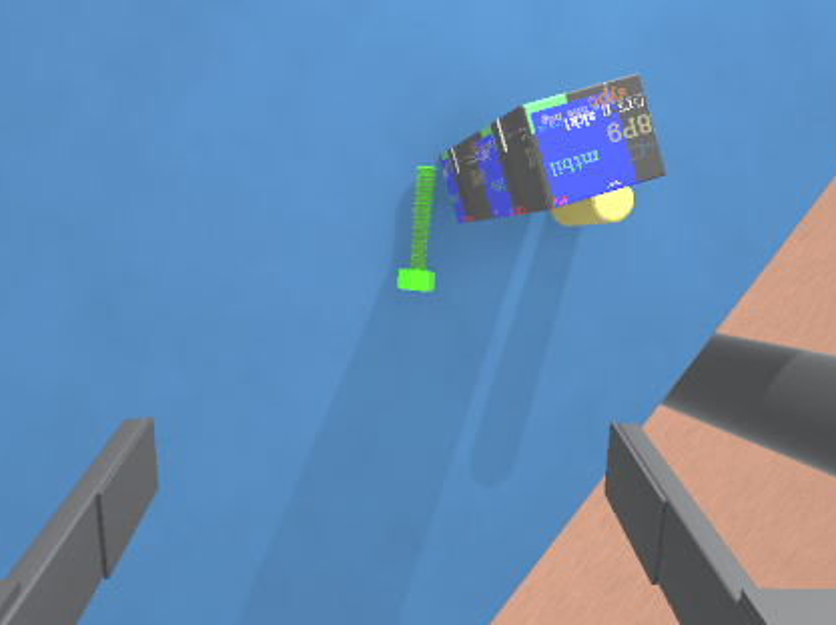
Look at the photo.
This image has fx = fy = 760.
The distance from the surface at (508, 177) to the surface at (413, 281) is 11.5cm.
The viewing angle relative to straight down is 11°.
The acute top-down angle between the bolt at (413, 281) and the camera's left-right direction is 85°.
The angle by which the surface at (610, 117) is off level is 0°.
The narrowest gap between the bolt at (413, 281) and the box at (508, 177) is 0.6cm.
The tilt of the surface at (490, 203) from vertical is 0°.
